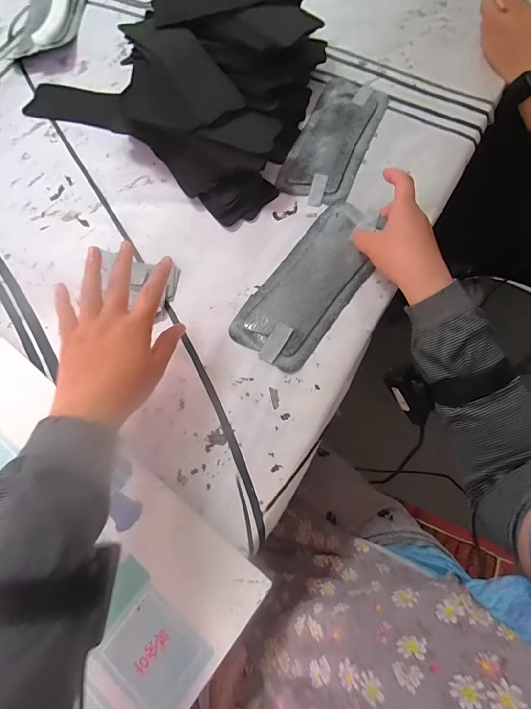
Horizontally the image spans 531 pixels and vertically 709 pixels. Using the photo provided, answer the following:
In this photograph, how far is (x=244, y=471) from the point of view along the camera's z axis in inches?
15.00

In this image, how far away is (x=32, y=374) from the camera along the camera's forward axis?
0.418 m

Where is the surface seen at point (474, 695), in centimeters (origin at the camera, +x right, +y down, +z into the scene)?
(12.0, 19.6, 21.2)

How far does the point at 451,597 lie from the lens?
280 millimetres

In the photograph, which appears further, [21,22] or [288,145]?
[21,22]

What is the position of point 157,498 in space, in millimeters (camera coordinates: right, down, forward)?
(-110, 146, 374)

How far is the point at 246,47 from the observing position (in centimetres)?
47.8

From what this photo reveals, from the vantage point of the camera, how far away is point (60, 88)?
583 millimetres

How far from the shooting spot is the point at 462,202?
2.779 ft

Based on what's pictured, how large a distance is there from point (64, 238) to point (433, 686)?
1.874ft

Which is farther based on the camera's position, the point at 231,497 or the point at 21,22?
the point at 21,22

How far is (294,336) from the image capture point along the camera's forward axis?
1.392 ft

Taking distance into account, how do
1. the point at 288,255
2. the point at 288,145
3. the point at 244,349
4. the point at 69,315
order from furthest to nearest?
the point at 288,145, the point at 288,255, the point at 244,349, the point at 69,315

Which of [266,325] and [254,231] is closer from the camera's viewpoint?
[266,325]

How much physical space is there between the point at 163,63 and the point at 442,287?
0.419 metres

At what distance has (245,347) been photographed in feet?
1.397

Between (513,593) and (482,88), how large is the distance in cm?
69.4

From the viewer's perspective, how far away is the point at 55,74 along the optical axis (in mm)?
594

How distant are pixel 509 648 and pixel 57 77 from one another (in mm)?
867

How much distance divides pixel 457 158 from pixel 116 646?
69.8 centimetres

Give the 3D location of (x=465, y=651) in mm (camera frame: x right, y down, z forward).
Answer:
(128, 189, 236)

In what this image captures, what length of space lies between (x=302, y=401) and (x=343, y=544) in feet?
0.722

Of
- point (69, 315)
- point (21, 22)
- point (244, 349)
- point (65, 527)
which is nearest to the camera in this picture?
point (65, 527)
